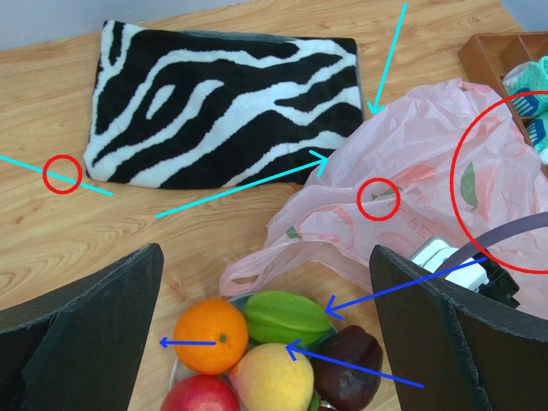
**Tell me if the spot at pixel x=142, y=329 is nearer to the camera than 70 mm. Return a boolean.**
false

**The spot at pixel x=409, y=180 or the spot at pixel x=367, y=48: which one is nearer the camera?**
the spot at pixel x=409, y=180

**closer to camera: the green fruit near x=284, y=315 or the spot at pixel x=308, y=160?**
the green fruit near x=284, y=315

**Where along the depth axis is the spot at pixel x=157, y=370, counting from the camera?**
approximately 406 mm

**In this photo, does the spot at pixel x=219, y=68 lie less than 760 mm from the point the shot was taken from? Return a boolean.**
true

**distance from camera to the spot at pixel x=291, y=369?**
approximately 352 mm

